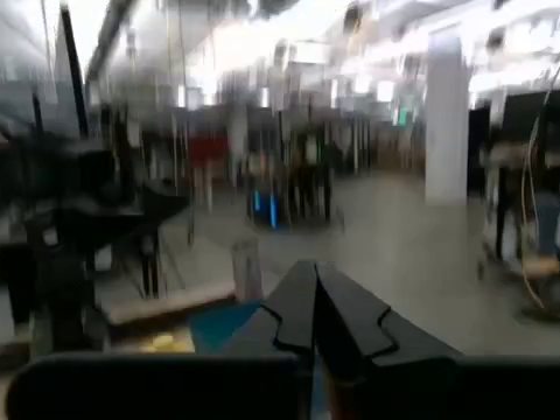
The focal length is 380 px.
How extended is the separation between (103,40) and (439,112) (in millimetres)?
3949

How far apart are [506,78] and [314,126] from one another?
225.2 centimetres

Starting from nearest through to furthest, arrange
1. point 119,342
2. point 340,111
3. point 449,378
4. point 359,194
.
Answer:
point 449,378, point 119,342, point 340,111, point 359,194

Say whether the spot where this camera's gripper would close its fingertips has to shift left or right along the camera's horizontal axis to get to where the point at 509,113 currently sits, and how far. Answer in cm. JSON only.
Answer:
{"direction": "right", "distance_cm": 163.0}

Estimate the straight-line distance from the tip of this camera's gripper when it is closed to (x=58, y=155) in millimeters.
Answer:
421

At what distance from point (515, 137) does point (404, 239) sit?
5.967 feet

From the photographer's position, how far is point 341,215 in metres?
4.893

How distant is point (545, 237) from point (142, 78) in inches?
162.54

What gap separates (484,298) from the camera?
2.818 m

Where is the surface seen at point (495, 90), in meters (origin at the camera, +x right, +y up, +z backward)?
(2.500, 1.389, -4.397)

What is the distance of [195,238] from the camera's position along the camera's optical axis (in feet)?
13.797

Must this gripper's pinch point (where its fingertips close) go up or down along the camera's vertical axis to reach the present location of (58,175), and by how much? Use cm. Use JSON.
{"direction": "up", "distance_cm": 5.8}

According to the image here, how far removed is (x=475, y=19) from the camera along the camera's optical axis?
431.5 cm

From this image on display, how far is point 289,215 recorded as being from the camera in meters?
4.893

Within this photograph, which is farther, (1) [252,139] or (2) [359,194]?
(2) [359,194]

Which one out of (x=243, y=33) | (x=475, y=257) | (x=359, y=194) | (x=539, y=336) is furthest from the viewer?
(x=359, y=194)

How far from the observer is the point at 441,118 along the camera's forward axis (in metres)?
4.836

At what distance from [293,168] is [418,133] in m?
1.753

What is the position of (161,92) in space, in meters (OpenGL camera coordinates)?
(-1.322, 1.308, -4.233)

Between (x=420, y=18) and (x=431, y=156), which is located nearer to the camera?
(x=420, y=18)

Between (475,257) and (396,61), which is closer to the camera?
(475,257)

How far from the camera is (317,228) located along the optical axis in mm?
4725

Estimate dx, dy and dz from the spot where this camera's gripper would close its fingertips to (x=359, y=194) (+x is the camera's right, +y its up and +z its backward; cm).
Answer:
(111.4, 24.0, -525.5)

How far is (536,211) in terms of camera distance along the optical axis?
296.1 centimetres

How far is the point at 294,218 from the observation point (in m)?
4.860

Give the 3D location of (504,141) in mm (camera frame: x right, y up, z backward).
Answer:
(1651, 502, -2782)

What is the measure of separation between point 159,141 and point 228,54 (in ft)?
4.208
